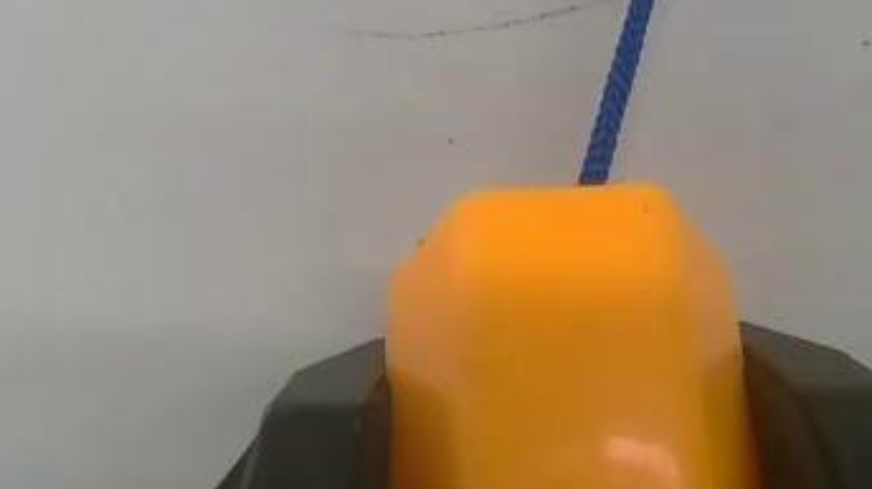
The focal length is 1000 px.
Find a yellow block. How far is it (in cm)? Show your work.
Position in the image: (561, 348)
Endpoints: (394, 413), (744, 398)
Size in pixels = sqrt((744 - 394)^2 + (413 - 398)^2) = 350 px
True size ≈ 2.8 cm
Depth = focal length * true size / size in pixels = 1000 * 2.8 / 350 = 8.0 cm
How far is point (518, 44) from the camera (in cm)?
11.0
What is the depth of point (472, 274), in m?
0.08
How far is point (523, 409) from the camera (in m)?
0.07
